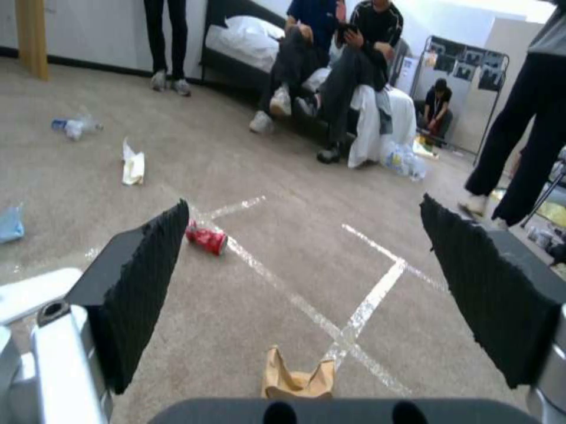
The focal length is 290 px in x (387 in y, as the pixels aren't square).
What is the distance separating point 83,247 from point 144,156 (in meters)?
0.660

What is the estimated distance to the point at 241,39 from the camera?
9.580 feet

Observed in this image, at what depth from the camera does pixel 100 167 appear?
118.8cm

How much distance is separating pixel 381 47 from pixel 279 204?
1.566 meters

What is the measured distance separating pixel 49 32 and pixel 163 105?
915mm

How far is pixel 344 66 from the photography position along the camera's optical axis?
215.1cm

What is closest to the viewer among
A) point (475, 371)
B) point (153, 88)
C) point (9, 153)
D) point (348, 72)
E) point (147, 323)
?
point (147, 323)

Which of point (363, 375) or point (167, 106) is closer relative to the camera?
point (363, 375)

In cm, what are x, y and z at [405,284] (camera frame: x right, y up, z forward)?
(48.7, -21.7, 113.9)

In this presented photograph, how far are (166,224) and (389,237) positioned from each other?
1.477 metres

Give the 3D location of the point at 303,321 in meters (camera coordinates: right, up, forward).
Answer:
(0.057, -0.235, 0.823)

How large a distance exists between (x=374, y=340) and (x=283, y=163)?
4.035 feet

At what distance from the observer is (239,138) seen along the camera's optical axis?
2.081 metres

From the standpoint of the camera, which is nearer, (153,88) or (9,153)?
(9,153)

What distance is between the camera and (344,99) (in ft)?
7.229

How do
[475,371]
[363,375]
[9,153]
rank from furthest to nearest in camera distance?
[9,153] > [475,371] > [363,375]

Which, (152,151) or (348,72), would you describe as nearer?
(152,151)

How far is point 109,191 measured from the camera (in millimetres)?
1068

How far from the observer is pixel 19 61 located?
6.587 feet

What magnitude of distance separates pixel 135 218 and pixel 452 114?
5.584 m

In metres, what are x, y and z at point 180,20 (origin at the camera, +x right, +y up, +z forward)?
(-0.898, 1.251, 2.490)

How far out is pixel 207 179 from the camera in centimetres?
138.1

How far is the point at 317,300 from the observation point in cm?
91.0
